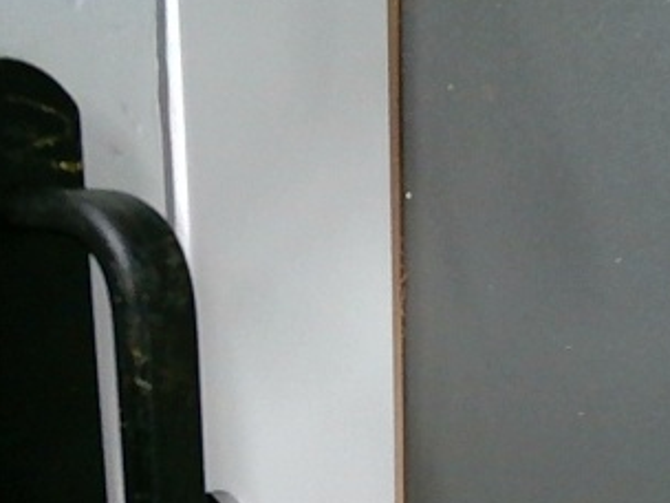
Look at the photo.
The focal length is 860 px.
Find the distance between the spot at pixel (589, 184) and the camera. Roughly 25.5cm.
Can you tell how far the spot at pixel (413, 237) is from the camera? About 28.3cm from the camera.
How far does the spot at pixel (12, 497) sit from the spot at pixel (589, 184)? Roughly 18.5cm in a straight line.
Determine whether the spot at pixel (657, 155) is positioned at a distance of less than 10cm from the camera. nope
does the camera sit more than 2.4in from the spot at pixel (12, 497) yep
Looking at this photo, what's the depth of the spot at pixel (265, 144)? I'd estimate 20.5cm.
